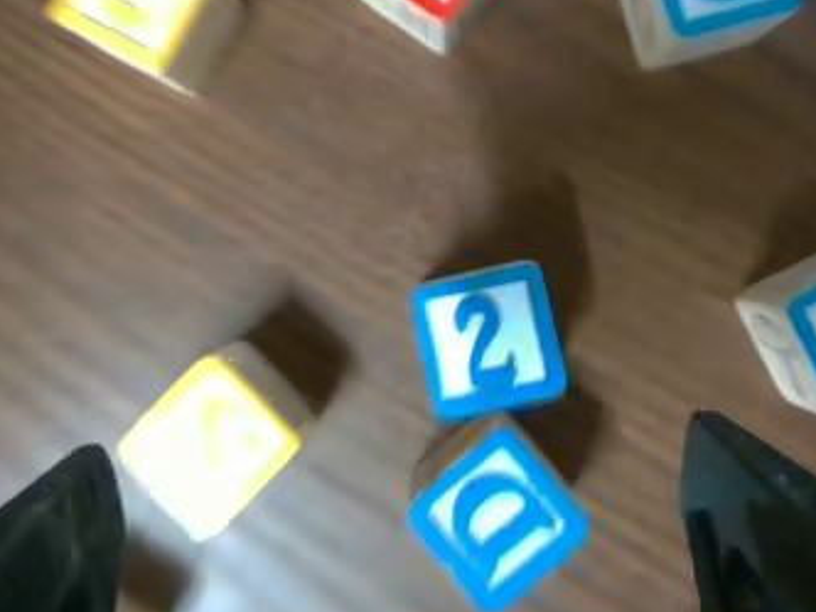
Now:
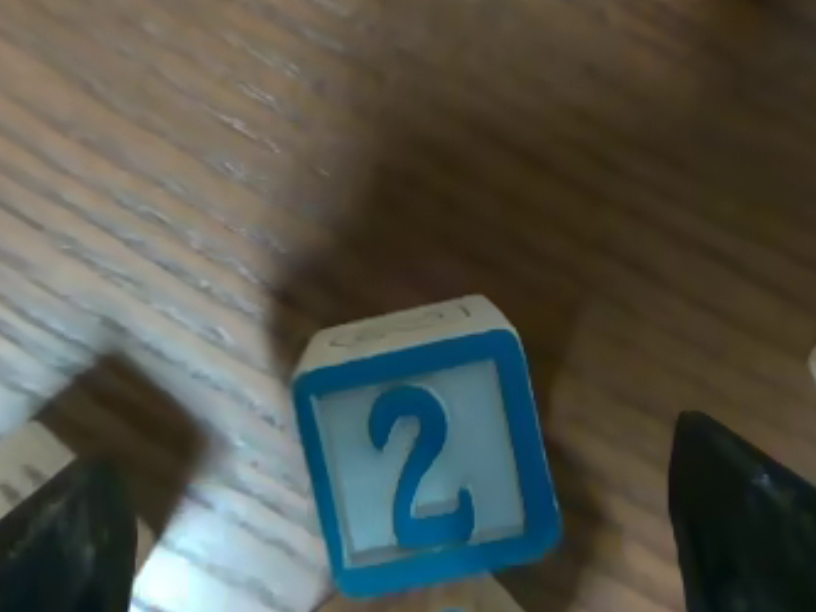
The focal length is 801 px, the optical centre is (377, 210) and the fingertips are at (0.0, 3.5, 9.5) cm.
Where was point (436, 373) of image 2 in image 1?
[493, 287]
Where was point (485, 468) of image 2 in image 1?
[522, 343]
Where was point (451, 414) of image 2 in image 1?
[502, 311]
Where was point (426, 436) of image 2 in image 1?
[488, 325]
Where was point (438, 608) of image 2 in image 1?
[496, 426]
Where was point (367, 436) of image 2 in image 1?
[453, 325]
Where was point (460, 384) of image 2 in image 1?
[507, 294]
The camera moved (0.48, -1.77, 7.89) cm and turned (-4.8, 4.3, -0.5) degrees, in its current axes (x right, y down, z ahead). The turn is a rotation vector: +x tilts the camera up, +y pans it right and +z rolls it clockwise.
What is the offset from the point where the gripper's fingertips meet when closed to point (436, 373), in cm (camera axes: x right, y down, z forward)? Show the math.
In image 1: (493, 287)
Lens distortion: small
Corrected for the turn = (493, 287) rotated by (4.8, -4.3, 0.5) degrees = (431, 220)
Disparity in y = 220 - 373 = -153 px
Pixels from centre = 220 - 210 = 10 px
Depth = (focal length * move down - pixels from centre * move ahead) / disparity = (801 * (-1.77) - 10 * 7.89) / (-153) = (-1417.77 - 78.9) / (-153) = -1496.67 / (-153) = 9.8 cm
Right of the camera = (x - centre x) * depth / focal length = (436 - 377) * 9.8 / 801 = 0.7 cm
Down from the camera = (y - centre y) * depth / focal length = (373 - 210) * 9.8 / 801 = 2.0 cm
Offset = (right, down, depth) - fingertips = (0.7, 2.0, 9.8) - (0.0, 3.5, 9.5) = (0.7, -1.5, 0.3) cm
Would the fingertips close on that exact spot? maybe
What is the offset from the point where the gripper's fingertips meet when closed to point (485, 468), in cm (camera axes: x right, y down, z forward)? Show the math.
In image 1: (522, 343)
Lens distortion: small
Corrected for the turn = (522, 343) rotated by (4.8, -4.3, 0.5) degrees = (459, 275)
Disparity in y = 275 - 468 = -193 px
Pixels from centre = 275 - 210 = 65 px
Depth = (focal length * move down - pixels from centre * move ahead) / disparity = (801 * (-1.77) - 65 * 7.89) / (-193) = (-1417.77 - 512.85) / (-193) = -1930.62 / (-193) = 10.0 cm
Right of the camera = (x - centre x) * depth / focal length = (485 - 377) * 10.0 / 801 = 1.3 cm
Down from the camera = (y - centre y) * depth / focal length = (468 - 210) * 10.0 / 801 = 3.2 cm
Offset = (right, down, depth) - fingertips = (1.3, 3.2, 10.0) - (0.0, 3.5, 9.5) = (1.3, -0.3, 0.5) cm
Would the fingertips close on that exact spot? maybe
